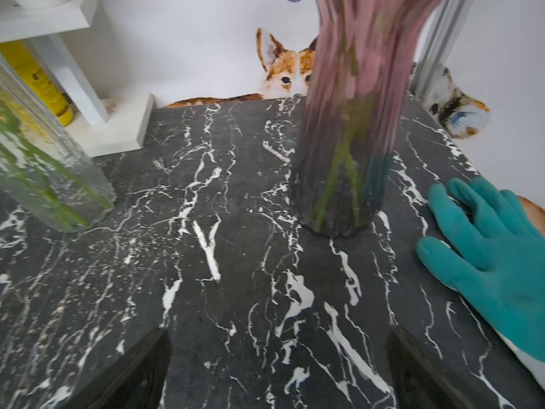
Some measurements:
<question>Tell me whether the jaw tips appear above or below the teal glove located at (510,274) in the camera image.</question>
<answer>below</answer>
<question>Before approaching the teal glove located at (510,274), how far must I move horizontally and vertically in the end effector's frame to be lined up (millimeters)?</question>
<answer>206 millimeters right; 54 millimeters down</answer>
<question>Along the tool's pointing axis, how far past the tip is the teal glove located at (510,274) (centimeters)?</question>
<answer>9.7 centimeters</answer>
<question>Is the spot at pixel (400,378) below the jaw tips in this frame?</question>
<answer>yes</answer>
